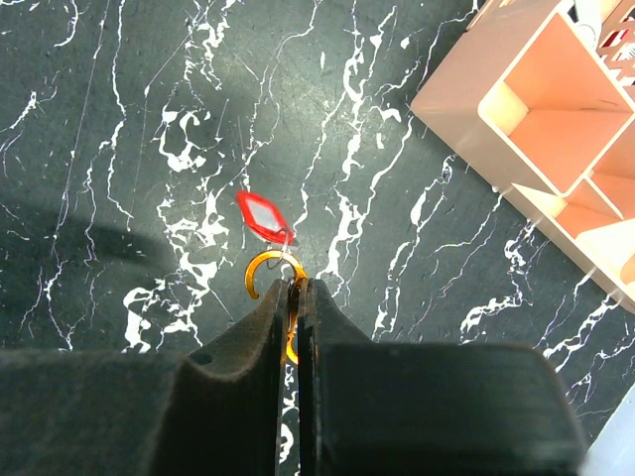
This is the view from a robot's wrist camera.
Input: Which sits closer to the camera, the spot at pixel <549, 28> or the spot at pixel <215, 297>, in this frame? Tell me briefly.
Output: Going with the spot at pixel <549, 28>.
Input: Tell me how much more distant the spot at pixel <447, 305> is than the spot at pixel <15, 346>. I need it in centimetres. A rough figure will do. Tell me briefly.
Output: The gap is 7 centimetres.
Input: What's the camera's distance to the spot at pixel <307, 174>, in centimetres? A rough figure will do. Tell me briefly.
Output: It's 29 centimetres away.
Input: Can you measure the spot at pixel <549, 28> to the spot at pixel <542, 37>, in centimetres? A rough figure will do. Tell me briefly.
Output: About 1 centimetre, straight-line.
